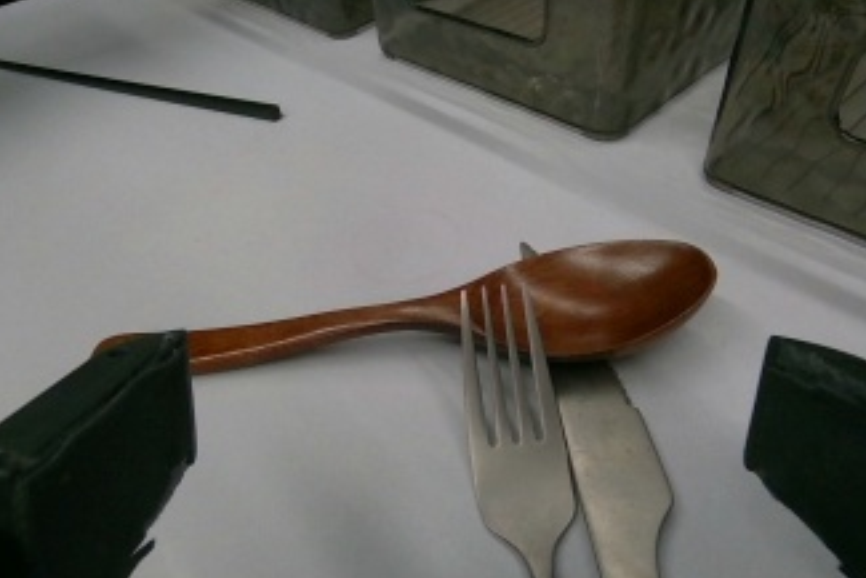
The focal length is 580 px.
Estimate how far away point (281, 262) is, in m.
0.208
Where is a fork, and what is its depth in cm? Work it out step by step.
Position in the image: (518, 454)
Endpoints: (474, 463), (563, 448)
Size in pixels = √((563 − 474)² + (463 − 448)²) = 90 px
True size ≈ 2.2 cm
Distance from the camera = focal length × true size / size in pixels = 580 × 2.2 / 90 = 14.2 cm
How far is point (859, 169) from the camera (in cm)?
16.7
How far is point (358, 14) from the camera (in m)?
0.329
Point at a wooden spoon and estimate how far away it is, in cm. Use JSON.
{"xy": [616, 291], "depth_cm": 15.2}
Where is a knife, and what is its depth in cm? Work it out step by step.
Position in the image: (616, 462)
Endpoints: (582, 500), (668, 480)
Size in pixels = √((668 − 582)² + (500 − 480)²) = 88 px
True size ≈ 2.1 cm
Distance from the camera = focal length × true size / size in pixels = 580 × 2.1 / 88 = 13.8 cm
